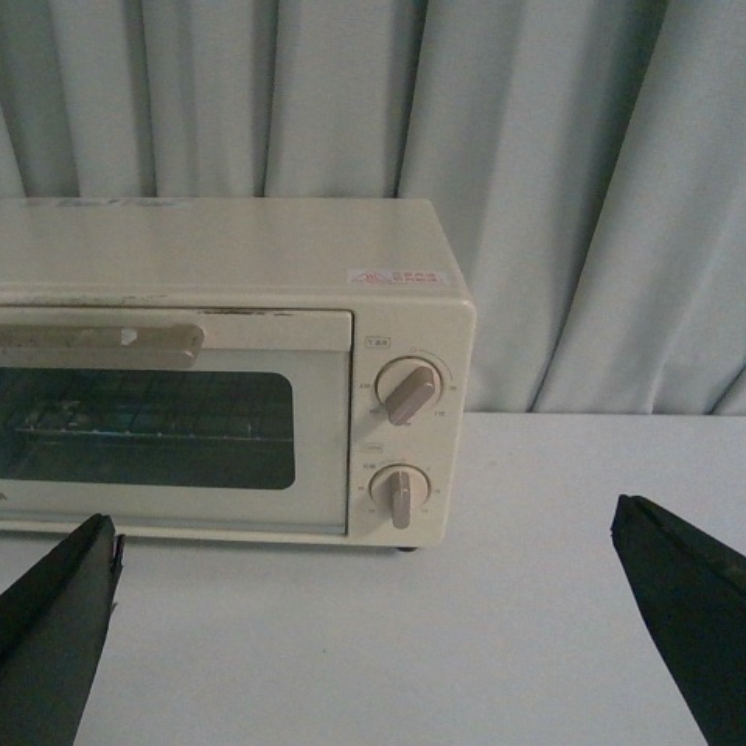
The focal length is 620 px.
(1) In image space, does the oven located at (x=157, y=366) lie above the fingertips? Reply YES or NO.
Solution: YES
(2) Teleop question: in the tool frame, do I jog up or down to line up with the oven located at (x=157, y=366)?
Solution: down
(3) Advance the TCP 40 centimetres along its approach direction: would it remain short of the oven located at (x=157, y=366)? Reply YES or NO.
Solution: NO
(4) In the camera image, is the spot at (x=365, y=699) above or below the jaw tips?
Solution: below
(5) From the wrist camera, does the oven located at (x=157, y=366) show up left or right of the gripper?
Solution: left
